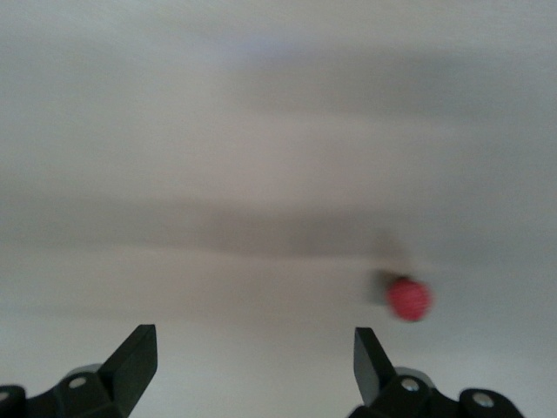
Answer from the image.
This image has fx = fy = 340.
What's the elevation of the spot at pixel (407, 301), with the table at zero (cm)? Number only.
2.7

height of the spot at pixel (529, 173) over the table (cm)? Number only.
0.0

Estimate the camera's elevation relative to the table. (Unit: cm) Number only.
21.1

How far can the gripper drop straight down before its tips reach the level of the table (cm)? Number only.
9.5

